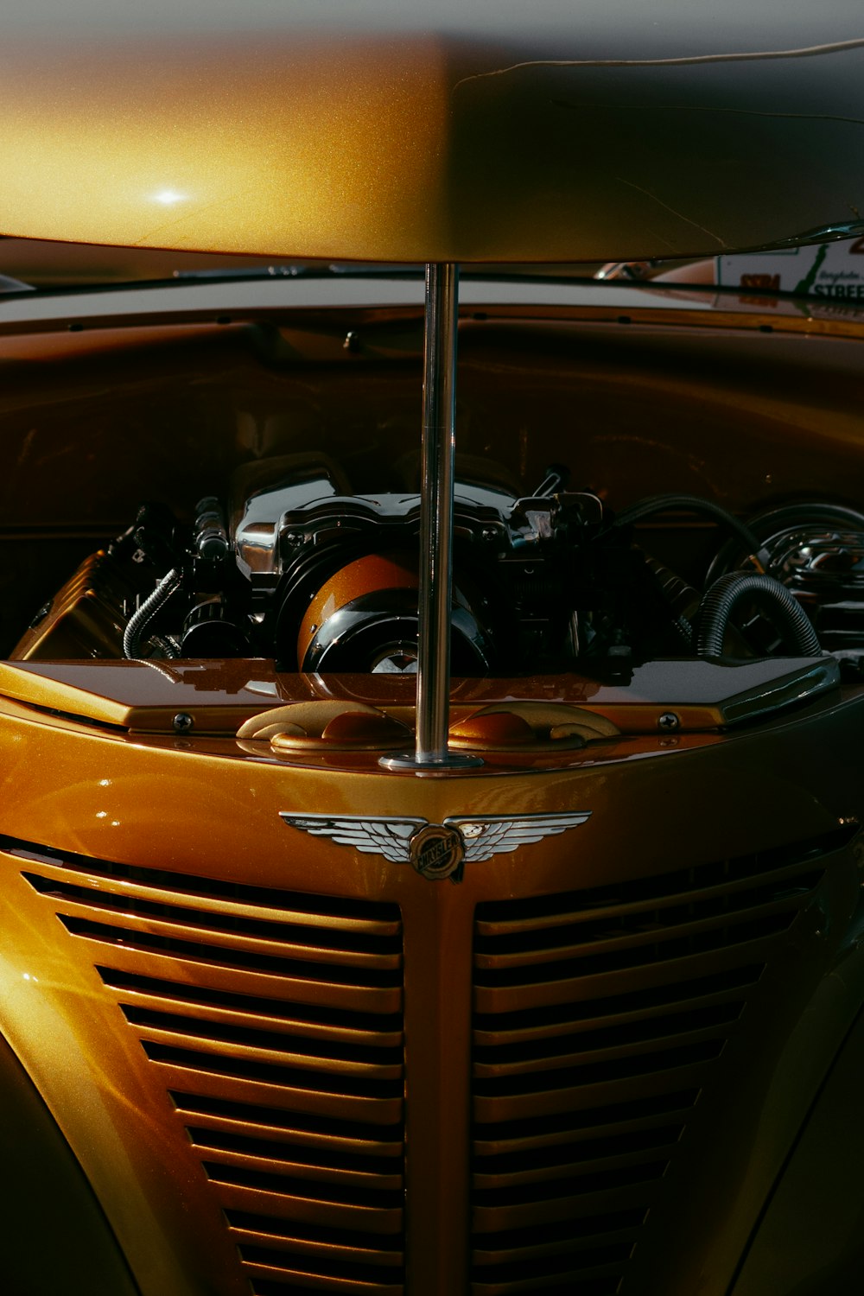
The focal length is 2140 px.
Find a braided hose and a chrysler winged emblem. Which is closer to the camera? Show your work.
Braided hose: pixel (760, 594), depth ≈ 186.7 cm
Chrysler winged emblem: pixel (436, 836), depth ≈ 134.7 cm
Compare the depths: 134.7 < 186.7
Closer to the camera: chrysler winged emblem
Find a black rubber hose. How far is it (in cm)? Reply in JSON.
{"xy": [690, 508], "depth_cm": 212.4}
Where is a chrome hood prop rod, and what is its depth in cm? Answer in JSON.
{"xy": [435, 526], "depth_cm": 135.3}
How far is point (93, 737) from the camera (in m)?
1.425
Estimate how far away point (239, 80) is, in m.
1.274
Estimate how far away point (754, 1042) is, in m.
1.419
